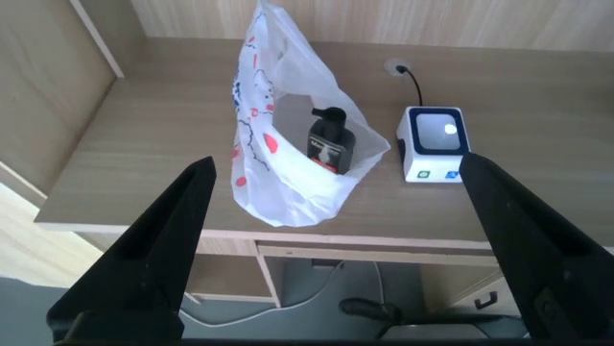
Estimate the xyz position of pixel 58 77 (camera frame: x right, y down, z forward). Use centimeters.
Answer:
(-41.0, -17.1, 53.3)

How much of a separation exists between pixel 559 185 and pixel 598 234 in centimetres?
8.7

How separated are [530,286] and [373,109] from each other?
556mm

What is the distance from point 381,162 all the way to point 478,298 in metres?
0.52

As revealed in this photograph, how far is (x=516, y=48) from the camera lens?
0.72 meters

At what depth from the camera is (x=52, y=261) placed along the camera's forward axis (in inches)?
33.25

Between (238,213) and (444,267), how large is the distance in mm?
735

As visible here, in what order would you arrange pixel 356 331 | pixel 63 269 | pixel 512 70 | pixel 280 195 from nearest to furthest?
pixel 280 195
pixel 512 70
pixel 63 269
pixel 356 331

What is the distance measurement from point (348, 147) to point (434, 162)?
0.471 feet

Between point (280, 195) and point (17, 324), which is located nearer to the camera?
point (280, 195)

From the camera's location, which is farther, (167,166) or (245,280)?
(245,280)

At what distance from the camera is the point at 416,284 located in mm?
1127

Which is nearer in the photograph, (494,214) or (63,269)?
(494,214)

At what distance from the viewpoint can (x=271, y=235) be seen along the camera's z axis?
0.47 metres

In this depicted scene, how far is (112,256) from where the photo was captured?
80 mm

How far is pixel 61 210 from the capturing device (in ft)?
1.60

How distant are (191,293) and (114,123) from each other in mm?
618

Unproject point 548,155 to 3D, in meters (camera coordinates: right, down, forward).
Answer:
(0.435, -0.043, 0.560)

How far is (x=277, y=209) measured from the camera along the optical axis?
440mm

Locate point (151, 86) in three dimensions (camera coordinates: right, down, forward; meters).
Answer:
(-0.308, -0.186, 0.643)

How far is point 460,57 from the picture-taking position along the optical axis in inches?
27.87

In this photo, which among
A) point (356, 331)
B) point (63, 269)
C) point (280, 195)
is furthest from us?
point (356, 331)

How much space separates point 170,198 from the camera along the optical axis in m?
0.10
